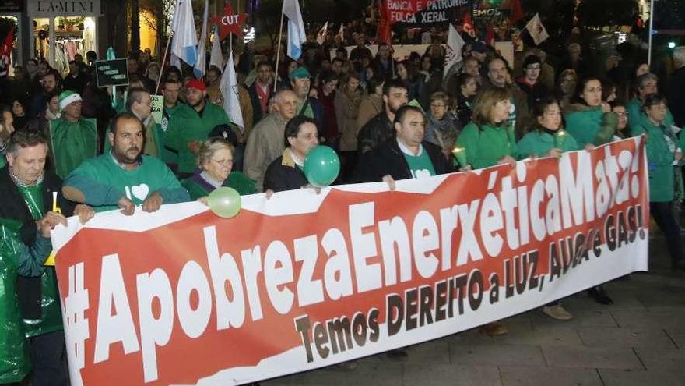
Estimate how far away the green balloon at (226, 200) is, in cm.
529.7
